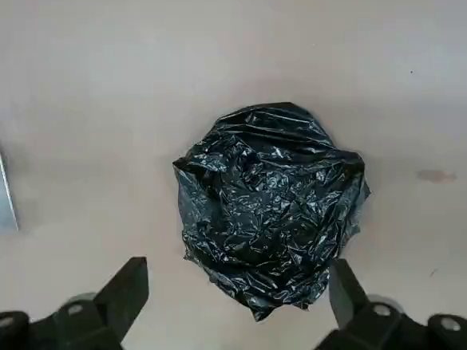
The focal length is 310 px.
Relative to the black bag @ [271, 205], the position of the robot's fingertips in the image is lower.
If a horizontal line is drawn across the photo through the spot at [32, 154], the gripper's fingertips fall below it.
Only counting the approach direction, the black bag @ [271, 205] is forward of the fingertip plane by 16 in.
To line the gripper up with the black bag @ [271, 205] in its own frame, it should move 1 in to the right and 3 in down.
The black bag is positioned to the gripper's right.
